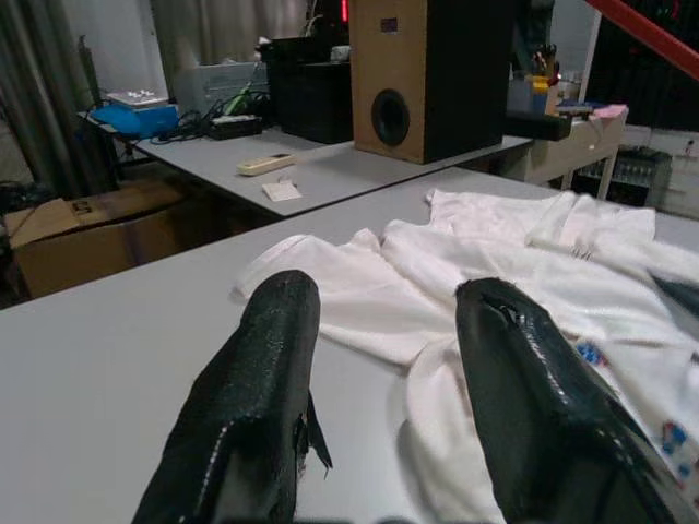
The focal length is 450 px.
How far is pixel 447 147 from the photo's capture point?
864mm

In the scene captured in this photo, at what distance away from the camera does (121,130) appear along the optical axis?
114.4 cm

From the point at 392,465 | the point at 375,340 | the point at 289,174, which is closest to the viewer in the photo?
the point at 392,465

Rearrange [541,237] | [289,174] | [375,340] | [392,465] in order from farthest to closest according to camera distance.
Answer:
[289,174] → [541,237] → [375,340] → [392,465]

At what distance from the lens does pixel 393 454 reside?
0.270m

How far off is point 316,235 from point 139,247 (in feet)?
2.368

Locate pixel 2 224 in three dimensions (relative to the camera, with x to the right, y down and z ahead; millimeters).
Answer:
(-890, -99, 1124)

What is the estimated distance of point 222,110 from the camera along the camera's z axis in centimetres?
122.9

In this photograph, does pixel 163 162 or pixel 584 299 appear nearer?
pixel 584 299

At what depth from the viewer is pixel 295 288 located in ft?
0.290

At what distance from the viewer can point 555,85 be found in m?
1.098

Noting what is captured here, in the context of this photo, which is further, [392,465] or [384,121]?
[384,121]

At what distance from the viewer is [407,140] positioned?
86.3 centimetres

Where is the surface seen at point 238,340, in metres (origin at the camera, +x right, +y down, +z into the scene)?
(-0.019, 0.013, 0.073)

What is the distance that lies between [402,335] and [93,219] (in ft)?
3.348

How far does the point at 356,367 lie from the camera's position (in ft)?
1.119

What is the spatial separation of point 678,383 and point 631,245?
0.287 meters

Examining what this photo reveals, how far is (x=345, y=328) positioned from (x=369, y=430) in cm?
10.5

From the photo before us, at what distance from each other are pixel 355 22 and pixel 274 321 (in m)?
0.940

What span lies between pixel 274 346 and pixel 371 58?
2.969 ft

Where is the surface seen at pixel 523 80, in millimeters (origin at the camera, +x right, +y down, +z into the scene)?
(401, -429, 1035)

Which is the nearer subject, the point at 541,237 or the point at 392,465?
the point at 392,465

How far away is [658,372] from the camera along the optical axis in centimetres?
26.3
